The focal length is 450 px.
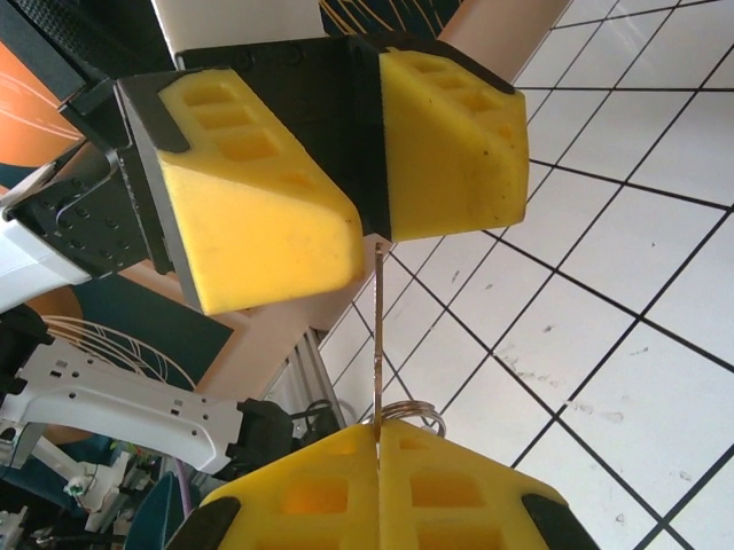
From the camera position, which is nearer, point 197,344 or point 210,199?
point 210,199

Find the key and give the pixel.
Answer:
[377, 342]

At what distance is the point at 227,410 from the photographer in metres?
0.465

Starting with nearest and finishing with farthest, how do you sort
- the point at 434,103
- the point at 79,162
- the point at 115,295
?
1. the point at 434,103
2. the point at 79,162
3. the point at 115,295

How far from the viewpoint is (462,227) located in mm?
118

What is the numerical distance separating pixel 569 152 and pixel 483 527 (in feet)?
1.681

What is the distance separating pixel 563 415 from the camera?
0.352 m

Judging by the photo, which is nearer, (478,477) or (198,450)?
(478,477)

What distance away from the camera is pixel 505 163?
0.320 ft

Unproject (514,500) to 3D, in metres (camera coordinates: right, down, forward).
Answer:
(0.020, 0.030, 0.060)

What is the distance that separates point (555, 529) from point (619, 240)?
0.394m

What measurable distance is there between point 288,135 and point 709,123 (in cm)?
42.8

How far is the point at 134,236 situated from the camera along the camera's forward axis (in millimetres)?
225

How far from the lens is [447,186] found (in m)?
0.118

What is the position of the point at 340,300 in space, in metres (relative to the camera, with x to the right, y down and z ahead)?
(-0.046, 0.036, 0.781)

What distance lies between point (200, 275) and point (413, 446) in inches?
2.02

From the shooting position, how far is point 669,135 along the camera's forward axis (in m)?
0.401

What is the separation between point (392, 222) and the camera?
151 mm
